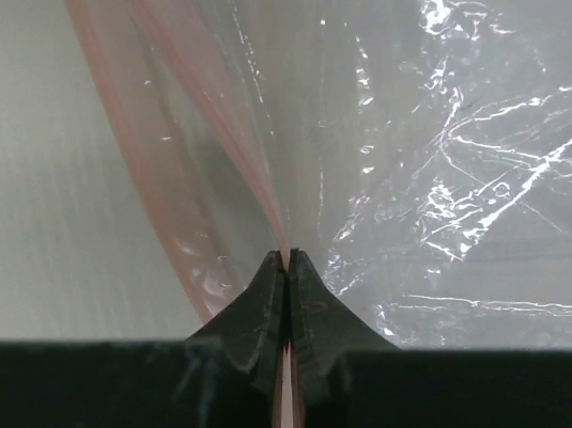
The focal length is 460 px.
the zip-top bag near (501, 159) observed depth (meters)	0.164
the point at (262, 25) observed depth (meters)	0.152
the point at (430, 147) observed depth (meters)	0.162
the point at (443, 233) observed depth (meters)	0.169
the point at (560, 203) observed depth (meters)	0.168
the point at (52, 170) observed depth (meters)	0.159
